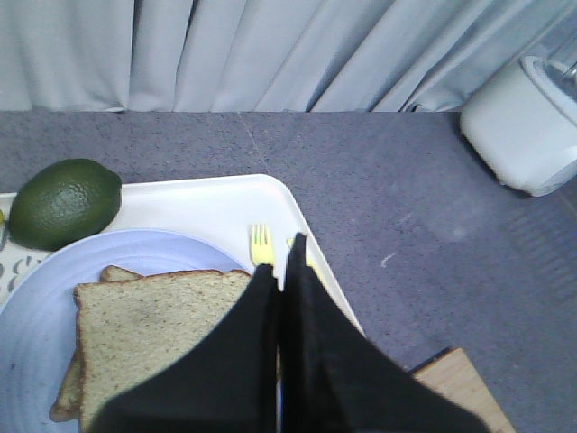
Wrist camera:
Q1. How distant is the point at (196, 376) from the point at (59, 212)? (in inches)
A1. about 12.5 inches

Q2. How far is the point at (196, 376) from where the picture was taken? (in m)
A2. about 0.066 meters

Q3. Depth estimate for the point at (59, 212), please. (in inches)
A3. about 13.4 inches

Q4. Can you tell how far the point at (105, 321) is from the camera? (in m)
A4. about 0.315 meters

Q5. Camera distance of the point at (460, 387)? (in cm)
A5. about 47.1 centimeters

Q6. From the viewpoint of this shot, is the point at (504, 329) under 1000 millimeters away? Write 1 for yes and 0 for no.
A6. 1

